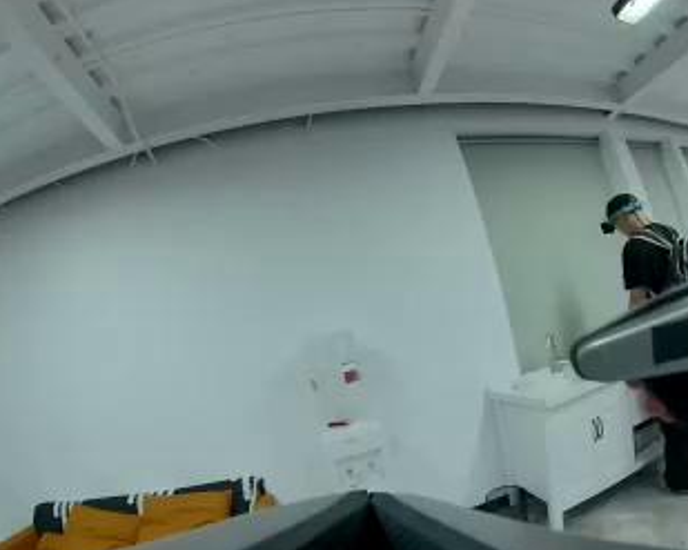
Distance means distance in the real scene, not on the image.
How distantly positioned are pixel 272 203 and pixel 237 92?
77.8cm

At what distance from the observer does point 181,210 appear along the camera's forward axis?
205.7cm

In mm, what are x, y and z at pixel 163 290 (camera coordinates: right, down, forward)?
(-1093, 72, 1934)

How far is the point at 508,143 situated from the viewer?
2.596 meters

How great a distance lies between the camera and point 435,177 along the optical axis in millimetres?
2220

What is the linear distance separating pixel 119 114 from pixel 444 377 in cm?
261.8

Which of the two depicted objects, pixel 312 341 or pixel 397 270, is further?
pixel 397 270

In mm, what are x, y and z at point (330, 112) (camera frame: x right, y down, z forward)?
(-101, -1133, 2282)

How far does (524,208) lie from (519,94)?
0.879m

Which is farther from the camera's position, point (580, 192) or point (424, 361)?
point (580, 192)

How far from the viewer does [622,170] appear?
2.501m

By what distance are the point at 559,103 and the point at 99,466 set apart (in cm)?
426.2

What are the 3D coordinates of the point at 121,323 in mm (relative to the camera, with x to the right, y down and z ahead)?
(-1372, 264, 1871)

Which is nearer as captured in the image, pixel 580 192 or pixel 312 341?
pixel 312 341

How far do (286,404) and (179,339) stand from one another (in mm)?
741

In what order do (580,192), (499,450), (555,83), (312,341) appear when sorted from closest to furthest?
(312,341), (499,450), (555,83), (580,192)

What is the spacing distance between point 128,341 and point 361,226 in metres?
1.600

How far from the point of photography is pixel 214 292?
6.391ft

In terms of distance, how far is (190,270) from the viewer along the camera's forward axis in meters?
1.970

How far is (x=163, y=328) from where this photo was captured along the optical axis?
1.881m

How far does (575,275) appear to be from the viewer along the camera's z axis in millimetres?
2364

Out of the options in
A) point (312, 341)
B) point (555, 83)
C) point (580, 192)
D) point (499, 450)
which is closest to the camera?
point (312, 341)

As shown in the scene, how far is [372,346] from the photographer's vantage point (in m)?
1.929
